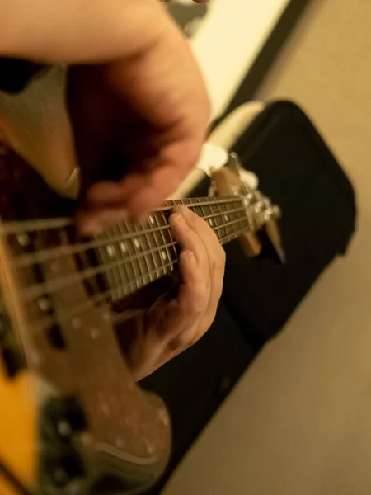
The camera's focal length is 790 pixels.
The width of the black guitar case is 33.9cm.
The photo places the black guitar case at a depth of 174.2cm.
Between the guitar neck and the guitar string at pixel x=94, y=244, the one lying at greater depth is the guitar neck.
